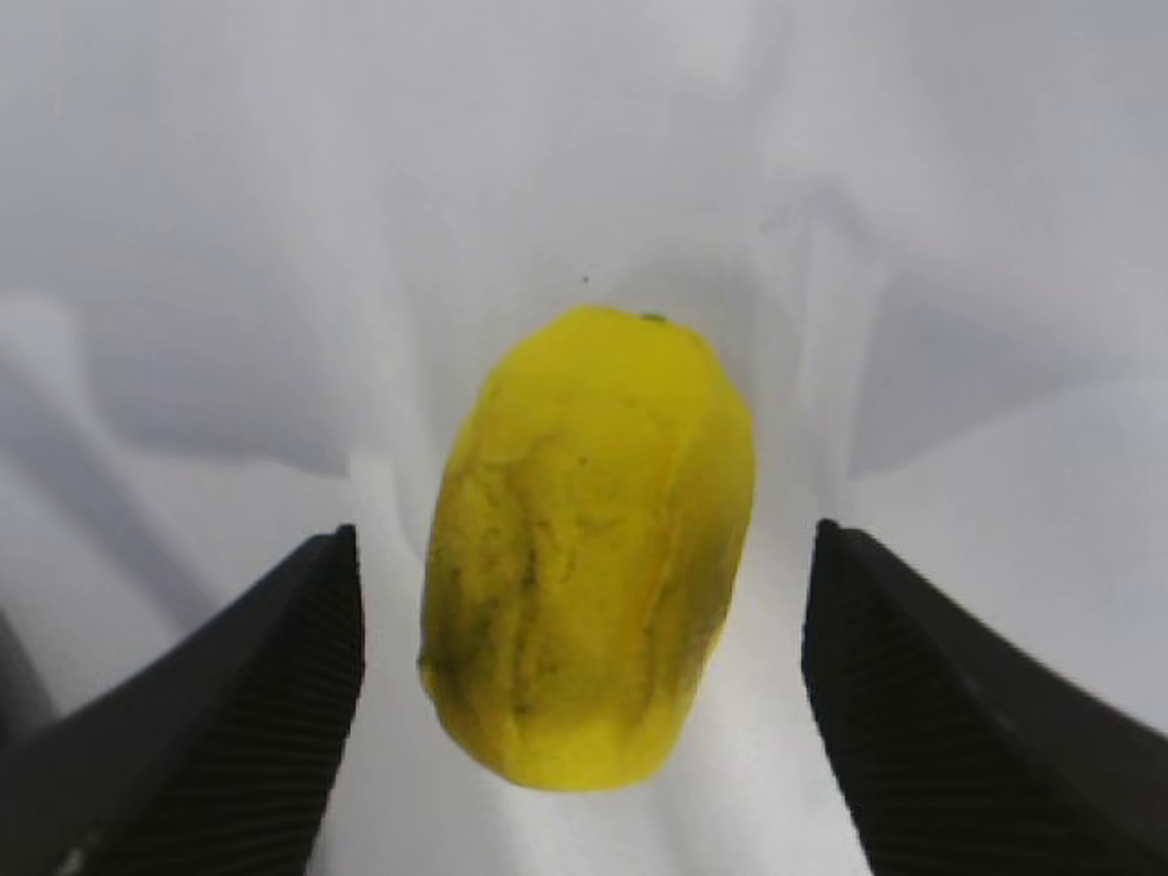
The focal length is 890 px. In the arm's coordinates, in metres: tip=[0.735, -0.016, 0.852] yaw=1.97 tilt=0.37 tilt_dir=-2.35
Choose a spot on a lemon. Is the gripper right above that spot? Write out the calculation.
Lemon: at (584, 550)
Spot straight below the gripper: (579, 592)
Error right in the picture ≈ 0.002 m
Error up in the picture ≈ 0.010 m
Picture right, in the arm's axes = (cos(yaw), sin(yaw)) = (cos(1.97), sin(1.97)) = (-0.389, 0.921)
Picture up, in the arm's axes = (-sin(yaw), cos(yaw)) = (-0.921, -0.389)
Move = error right * picture right + error up * picture up = 0.002 * (-0.389, 0.921) + 0.010 * (-0.921, -0.389) = (-0.010, -0.002) m
New position = tip + move = (0.735, -0.016) + (-0.010, -0.002) = (0.725, -0.018) m
Distance to move = sqrt((-0.010)^2 + (-0.002)^2) = 0.010 m
Lined up (within 0.02 m)? 0.010 < 0.02, so yes
